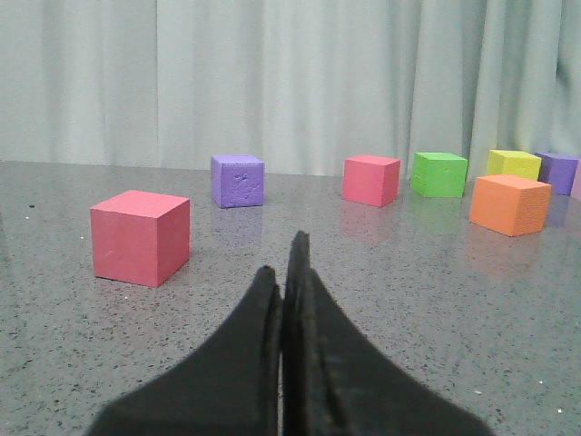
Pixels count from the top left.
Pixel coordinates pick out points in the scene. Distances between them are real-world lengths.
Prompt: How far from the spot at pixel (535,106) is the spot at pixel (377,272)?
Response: 53.7 centimetres

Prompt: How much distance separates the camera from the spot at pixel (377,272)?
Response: 41.6 centimetres

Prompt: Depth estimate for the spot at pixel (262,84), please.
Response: 75.5 centimetres

